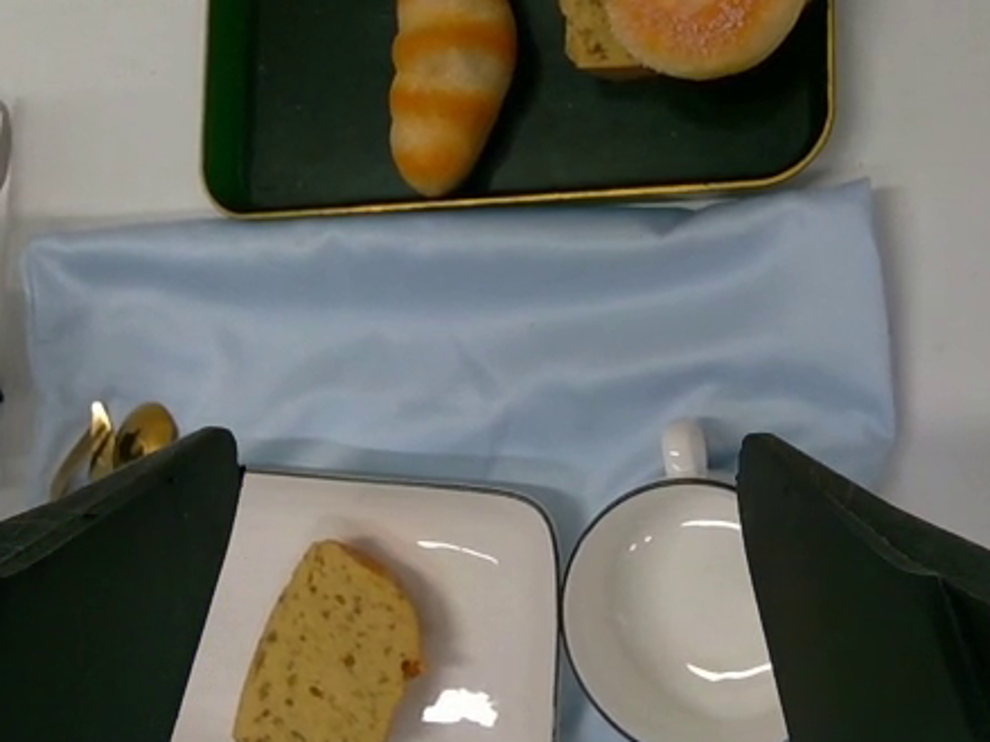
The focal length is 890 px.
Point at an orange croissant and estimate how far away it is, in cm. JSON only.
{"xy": [456, 48], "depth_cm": 39.4}
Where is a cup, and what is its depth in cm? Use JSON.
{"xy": [666, 646], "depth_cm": 36.5}
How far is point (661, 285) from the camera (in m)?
0.375
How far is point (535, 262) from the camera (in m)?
0.398
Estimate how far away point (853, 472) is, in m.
0.350
